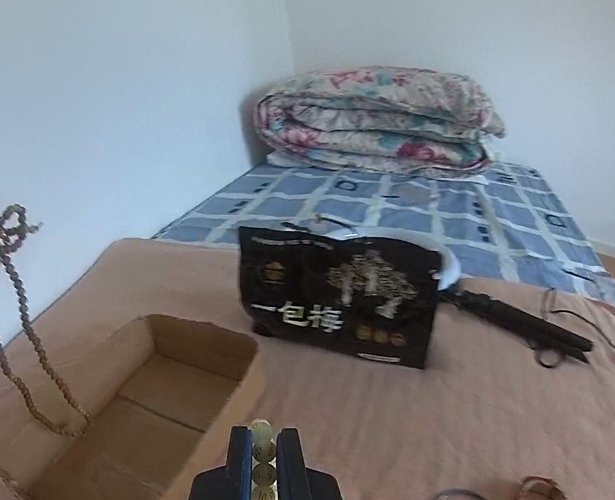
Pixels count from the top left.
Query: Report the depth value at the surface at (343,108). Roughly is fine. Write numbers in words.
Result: one hundred fifteen centimetres
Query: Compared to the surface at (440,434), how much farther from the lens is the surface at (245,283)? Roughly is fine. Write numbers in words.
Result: thirteen centimetres
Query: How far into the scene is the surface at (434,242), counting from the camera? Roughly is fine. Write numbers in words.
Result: seventy-one centimetres
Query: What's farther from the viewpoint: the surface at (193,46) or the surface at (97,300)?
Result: the surface at (193,46)
